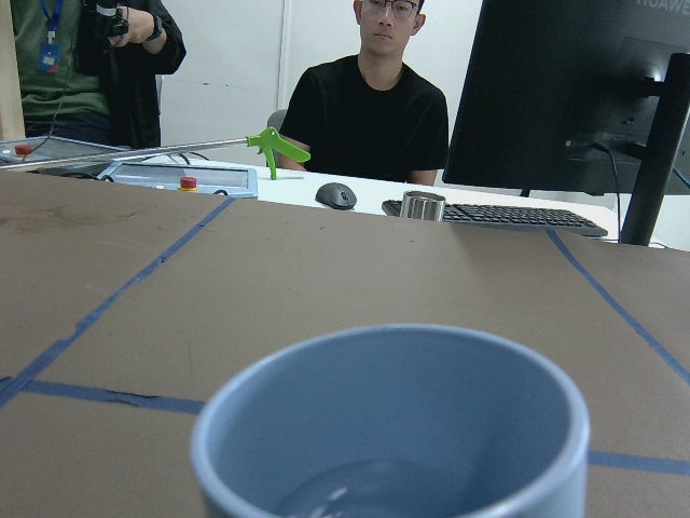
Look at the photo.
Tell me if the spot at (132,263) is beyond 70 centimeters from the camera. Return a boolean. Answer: False
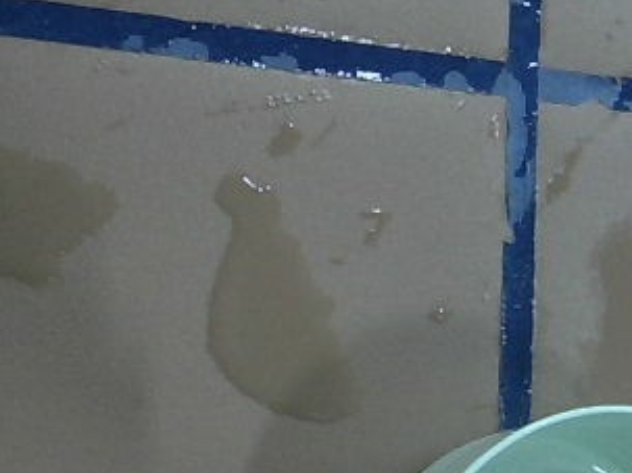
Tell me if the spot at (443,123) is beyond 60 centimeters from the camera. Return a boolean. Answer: False
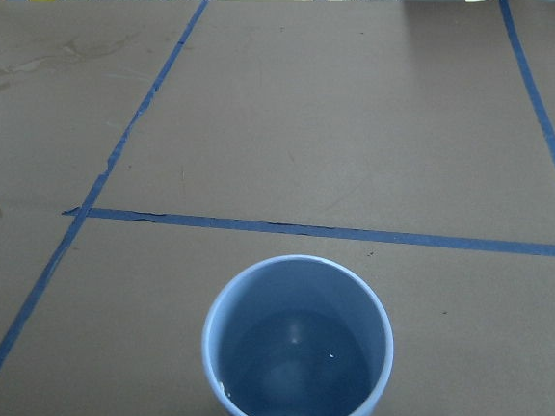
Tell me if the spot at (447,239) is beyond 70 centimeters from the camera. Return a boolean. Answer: False
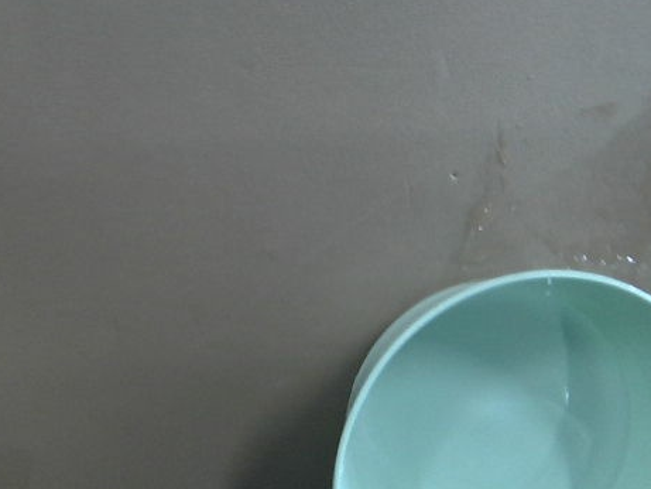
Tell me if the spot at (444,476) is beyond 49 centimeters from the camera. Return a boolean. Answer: False
